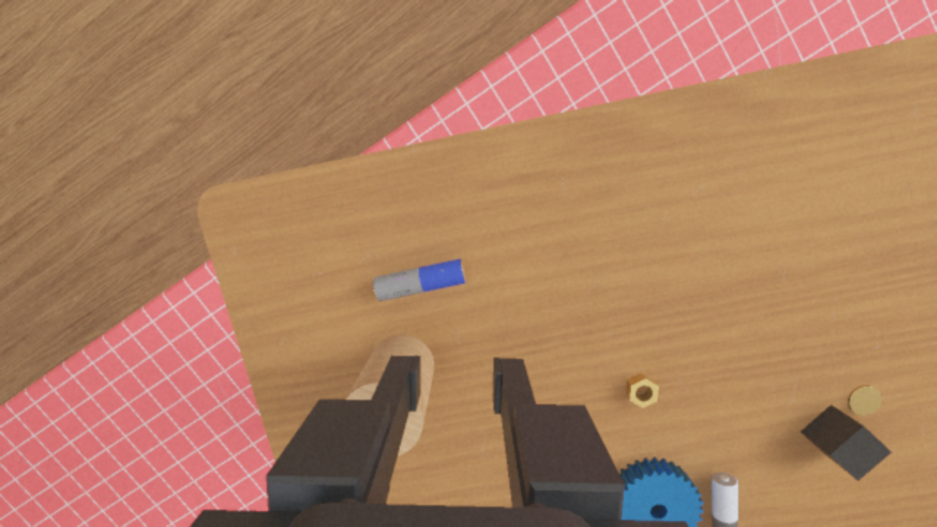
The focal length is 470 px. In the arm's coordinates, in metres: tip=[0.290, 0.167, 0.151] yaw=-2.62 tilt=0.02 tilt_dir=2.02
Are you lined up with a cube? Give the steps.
Cube: pixel (845, 442)
Where the gripper would land: (463, 298)
Gap right in the picture ~ 0.215 m
Gap up in the picture ~ -0.073 m
Picture right, in the arm's axes = (cos(yaw), sin(yaw)) = (cos(-2.62), sin(-2.62)) = (-0.867, -0.498)
Picture up, in the arm's axes = (-sin(yaw), cos(yaw)) = (0.498, -0.867)
Move = gap right * picture right + gap up * picture up = 0.215 * (-0.867, -0.498) + (-0.073) * (0.498, -0.867) = (-0.223, -0.044) m
Target = tip + move = (0.290, 0.167) + (-0.223, -0.044) = (0.067, 0.123) m
Distance to move = sqrt((-0.223)**2 + (-0.044)**2) = 0.227 m
Lined up (within 0.02 m)? 0.227 >= 0.02, so no
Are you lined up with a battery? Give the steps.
Battery: pixel (419, 280)
Where the gripper would land: (463, 298)
Gap right in the picture ~ -0.024 m
Gap up in the picture ~ 0.013 m
Picture right, in the arm's axes = (cos(yaw), sin(yaw)) = (cos(-2.62), sin(-2.62)) = (-0.867, -0.498)
Picture up, in the arm's axes = (-sin(yaw), cos(yaw)) = (0.498, -0.867)
Move = gap right * picture right + gap up * picture up = -0.024 * (-0.867, -0.498) + 0.013 * (0.498, -0.867) = (0.027, 0.001) m
Target = tip + move = (0.290, 0.167) + (0.027, 0.001) = (0.317, 0.168) m
Distance to move = sqrt(0.027**2 + 0.001**2) = 0.027 m
Lined up (within 0.02 m)? 0.027 >= 0.02, so no
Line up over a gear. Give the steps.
Gear: pixel (659, 492)
Where the gripper would land: (463, 298)
Gap right in the picture ~ 0.120 m
Gap up in the picture ~ -0.114 m
Picture right, in the arm's axes = (cos(yaw), sin(yaw)) = (cos(-2.62), sin(-2.62)) = (-0.867, -0.498)
Picture up, in the arm's axes = (-sin(yaw), cos(yaw)) = (0.498, -0.867)
Move = gap right * picture right + gap up * picture up = 0.120 * (-0.867, -0.498) + (-0.114) * (0.498, -0.867) = (-0.161, 0.039) m
Target = tip + move = (0.290, 0.167) + (-0.161, 0.039) = (0.129, 0.206) m
Distance to move = sqrt((-0.161)**2 + 0.039**2) = 0.166 m
Already lined up (within 0.02 m)? 0.166 >= 0.02, so no
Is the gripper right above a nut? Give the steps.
Nut: pixel (644, 397)
Where the gripper would land: (463, 298)
Gap right in the picture ~ 0.110 m
Gap up in the picture ~ -0.058 m
Picture right, in the arm's axes = (cos(yaw), sin(yaw)) = (cos(-2.62), sin(-2.62)) = (-0.867, -0.498)
Picture up, in the arm's axes = (-sin(yaw), cos(yaw)) = (0.498, -0.867)
Move = gap right * picture right + gap up * picture up = 0.110 * (-0.867, -0.498) + (-0.058) * (0.498, -0.867) = (-0.124, -0.004) m
Target = tip + move = (0.290, 0.167) + (-0.124, -0.004) = (0.166, 0.163) m
Distance to move = sqrt((-0.124)**2 + (-0.004)**2) = 0.124 m
Lined up (within 0.02 m)? 0.124 >= 0.02, so no
